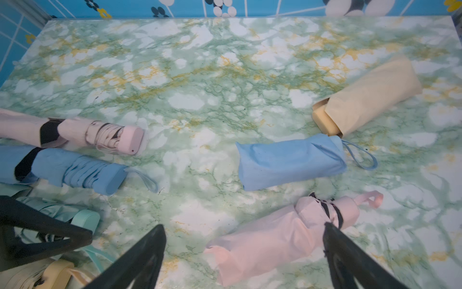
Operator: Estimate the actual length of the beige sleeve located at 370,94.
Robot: roughly 0.164 metres
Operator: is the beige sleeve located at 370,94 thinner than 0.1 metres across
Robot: yes
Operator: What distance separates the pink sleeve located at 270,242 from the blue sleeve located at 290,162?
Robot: roughly 0.103 metres
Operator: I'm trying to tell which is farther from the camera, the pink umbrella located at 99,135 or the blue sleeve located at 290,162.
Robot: the pink umbrella
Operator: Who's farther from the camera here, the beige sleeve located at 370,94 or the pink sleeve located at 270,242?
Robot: the beige sleeve
